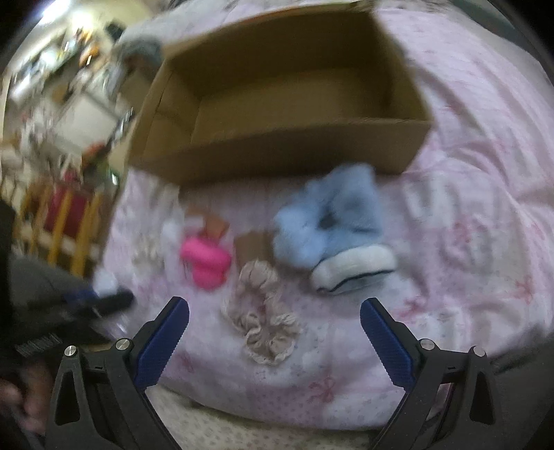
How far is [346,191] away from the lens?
0.135m

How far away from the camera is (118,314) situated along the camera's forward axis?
0.138 metres

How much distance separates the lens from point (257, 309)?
16.3 centimetres

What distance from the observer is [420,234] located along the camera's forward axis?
5.64 inches

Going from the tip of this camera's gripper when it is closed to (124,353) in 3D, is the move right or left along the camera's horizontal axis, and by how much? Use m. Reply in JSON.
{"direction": "left", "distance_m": 0.058}

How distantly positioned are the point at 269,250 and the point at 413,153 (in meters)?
0.152

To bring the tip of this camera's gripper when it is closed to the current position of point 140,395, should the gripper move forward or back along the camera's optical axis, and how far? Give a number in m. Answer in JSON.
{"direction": "back", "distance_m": 0.087}

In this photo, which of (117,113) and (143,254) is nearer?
(143,254)

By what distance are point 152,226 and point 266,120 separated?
0.662ft

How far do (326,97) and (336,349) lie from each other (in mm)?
274

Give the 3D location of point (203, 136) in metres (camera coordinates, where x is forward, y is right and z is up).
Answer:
(0.268, -0.103, 0.148)

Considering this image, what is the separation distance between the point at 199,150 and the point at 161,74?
18.1 cm

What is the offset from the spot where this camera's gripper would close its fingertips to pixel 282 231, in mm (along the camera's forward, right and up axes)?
(13, 3, 42)

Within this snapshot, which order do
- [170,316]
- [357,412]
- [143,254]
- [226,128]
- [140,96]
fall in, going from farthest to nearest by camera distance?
[140,96]
[226,128]
[143,254]
[357,412]
[170,316]

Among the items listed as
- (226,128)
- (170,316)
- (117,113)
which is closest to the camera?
(170,316)

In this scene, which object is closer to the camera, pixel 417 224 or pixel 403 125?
pixel 403 125

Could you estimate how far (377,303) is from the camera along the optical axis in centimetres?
9.4

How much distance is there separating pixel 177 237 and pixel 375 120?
19.8 cm

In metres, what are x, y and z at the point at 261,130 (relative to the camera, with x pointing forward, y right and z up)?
(0.130, -0.009, 0.074)

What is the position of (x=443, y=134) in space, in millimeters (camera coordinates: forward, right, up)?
(178, 208, 132)

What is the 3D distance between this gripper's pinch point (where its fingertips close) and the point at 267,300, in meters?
0.027

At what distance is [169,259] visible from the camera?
19.8 cm

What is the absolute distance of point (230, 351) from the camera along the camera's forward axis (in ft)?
0.534

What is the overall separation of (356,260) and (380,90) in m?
0.219

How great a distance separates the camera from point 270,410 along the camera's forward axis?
13.8 cm

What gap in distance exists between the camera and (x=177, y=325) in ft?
0.310

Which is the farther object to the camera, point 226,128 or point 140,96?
point 140,96
